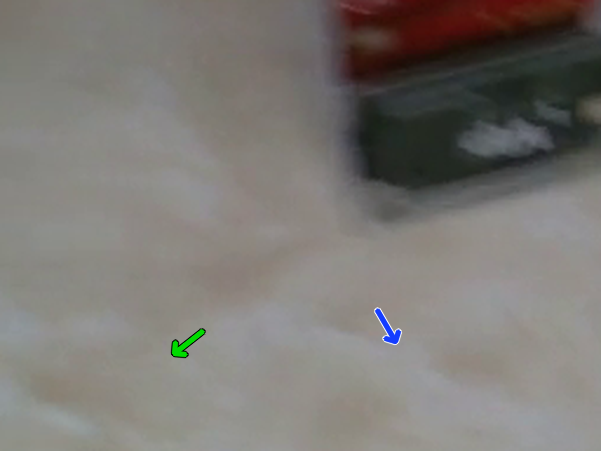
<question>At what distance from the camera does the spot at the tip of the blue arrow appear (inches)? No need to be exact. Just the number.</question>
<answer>12</answer>
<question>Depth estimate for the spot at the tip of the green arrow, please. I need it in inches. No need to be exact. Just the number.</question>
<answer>12</answer>
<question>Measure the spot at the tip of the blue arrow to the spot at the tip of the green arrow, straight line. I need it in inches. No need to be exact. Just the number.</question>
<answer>3</answer>
